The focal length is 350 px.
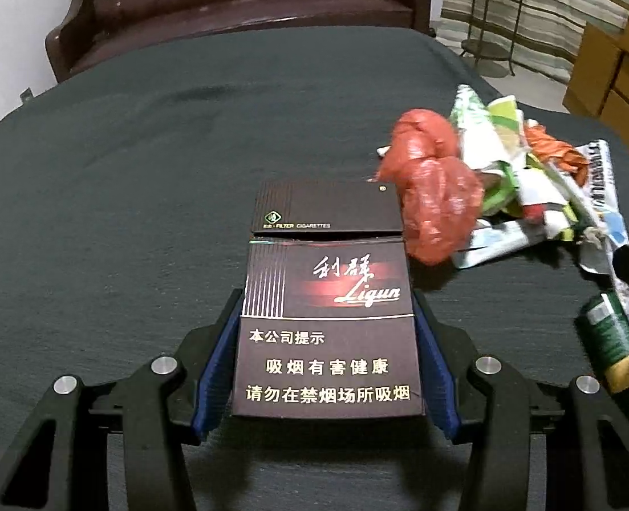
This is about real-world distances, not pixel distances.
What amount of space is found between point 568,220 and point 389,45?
14.13 inches

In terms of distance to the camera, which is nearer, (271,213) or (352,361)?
(352,361)

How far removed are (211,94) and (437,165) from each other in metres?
0.221

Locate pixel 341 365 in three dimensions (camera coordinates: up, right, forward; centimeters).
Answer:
(-3.2, 0.7, 9.7)

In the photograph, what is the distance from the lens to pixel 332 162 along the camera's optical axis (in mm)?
223

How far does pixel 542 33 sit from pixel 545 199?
2.028 meters

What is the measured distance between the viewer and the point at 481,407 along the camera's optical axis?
0.066 meters

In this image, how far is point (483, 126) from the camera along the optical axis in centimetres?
17.9

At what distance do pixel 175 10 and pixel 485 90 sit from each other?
1763 millimetres

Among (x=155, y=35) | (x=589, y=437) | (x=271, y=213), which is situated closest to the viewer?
(x=589, y=437)

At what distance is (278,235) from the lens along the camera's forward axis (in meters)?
0.121

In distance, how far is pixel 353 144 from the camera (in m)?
0.233

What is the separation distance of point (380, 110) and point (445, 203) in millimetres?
141

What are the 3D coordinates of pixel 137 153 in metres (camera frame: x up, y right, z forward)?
(0.075, -0.139, 0.241)

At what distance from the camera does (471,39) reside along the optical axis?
1.470m

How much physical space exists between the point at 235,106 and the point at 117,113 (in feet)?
0.409

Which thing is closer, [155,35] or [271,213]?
[271,213]

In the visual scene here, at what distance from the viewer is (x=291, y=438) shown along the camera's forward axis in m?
0.127

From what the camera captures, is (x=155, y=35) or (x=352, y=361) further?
(x=155, y=35)

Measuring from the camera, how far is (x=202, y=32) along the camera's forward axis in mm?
1210

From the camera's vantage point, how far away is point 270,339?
10.3 cm

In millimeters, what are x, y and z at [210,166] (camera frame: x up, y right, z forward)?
(59, -71, 226)

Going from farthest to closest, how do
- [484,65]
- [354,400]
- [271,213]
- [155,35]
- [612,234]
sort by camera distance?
[484,65], [155,35], [612,234], [271,213], [354,400]
